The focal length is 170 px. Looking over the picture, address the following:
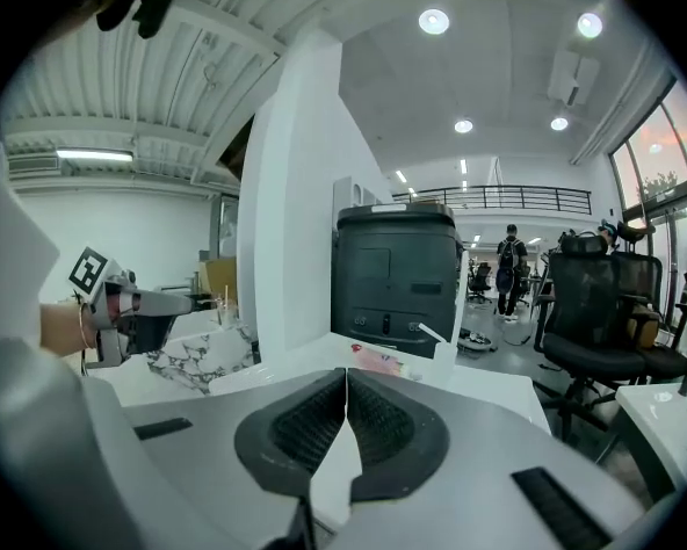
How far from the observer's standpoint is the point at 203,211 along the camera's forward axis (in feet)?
9.702

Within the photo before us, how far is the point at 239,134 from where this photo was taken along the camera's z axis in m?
1.643

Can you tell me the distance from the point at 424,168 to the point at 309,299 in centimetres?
608.3

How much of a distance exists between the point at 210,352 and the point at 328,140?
1.048 meters

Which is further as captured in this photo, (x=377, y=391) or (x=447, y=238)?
(x=447, y=238)

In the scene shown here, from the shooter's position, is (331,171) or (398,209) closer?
(398,209)

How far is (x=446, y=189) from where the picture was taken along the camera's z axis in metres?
4.824

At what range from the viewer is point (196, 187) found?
2545 mm

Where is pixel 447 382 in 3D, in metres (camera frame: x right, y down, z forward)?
(0.267, 0.275, 0.364)

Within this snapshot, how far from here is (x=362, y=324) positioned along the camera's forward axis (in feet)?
2.415

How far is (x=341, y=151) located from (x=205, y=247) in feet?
10.262

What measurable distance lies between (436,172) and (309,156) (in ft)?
19.372

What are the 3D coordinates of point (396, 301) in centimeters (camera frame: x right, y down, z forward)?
(21.0, 10.4, 67.4)

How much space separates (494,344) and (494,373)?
1847 millimetres

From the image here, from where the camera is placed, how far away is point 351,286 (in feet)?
2.473

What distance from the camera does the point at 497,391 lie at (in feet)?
0.968

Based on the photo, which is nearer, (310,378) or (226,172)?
(310,378)

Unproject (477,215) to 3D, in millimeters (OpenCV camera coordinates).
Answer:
(4121, -1893, 4487)

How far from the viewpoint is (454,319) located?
651 mm

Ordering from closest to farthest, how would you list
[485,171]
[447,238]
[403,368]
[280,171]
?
[403,368] → [280,171] → [447,238] → [485,171]

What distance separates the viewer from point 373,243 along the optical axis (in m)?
0.706

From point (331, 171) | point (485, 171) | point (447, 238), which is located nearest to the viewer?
point (447, 238)

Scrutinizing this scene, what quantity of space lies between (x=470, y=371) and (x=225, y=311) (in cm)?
98.3
